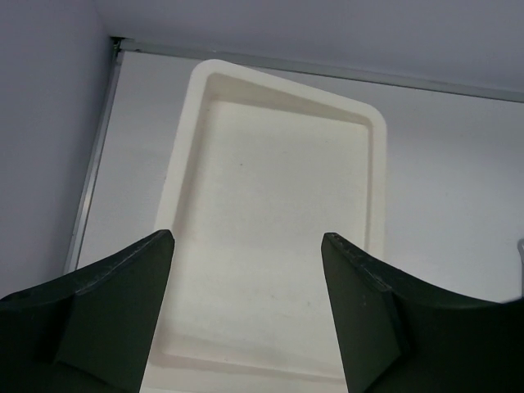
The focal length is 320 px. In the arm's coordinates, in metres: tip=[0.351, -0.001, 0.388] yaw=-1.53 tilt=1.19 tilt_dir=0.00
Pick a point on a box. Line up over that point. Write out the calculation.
Box: at (184, 164)
Where the gripper would land: (234, 267)
Gap right in the image ~ -0.045 m
Gap up in the image ~ 0.079 m
Image right, in the arm's axes = (cos(yaw), sin(yaw)) = (cos(-1.53), sin(-1.53)) = (0.041, -0.999)
Image up, in the arm's axes = (-sin(yaw), cos(yaw)) = (0.999, 0.041)
Move = gap right * image right + gap up * image up = -0.045 * (0.041, -0.999) + 0.079 * (0.999, 0.041) = (0.077, 0.048) m
Target = tip + move = (0.351, -0.001) + (0.077, 0.048) = (0.428, 0.047) m
Length of the move = sqrt(0.077**2 + 0.048**2) = 0.091 m
Lined up before moving (within 0.02 m)? 0.091 >= 0.02, so no
